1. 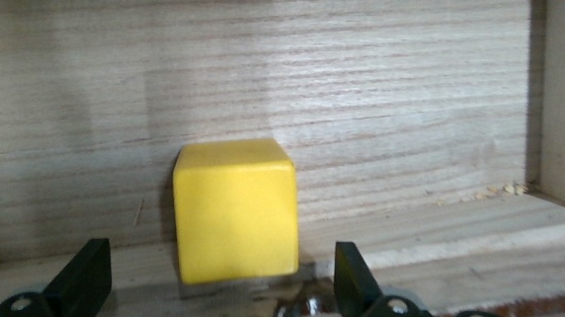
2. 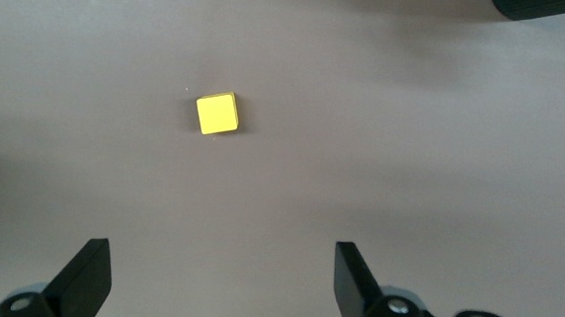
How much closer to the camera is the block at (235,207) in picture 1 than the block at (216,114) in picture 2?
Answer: 37.5 centimetres
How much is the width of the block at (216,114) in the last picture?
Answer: about 5.5 centimetres
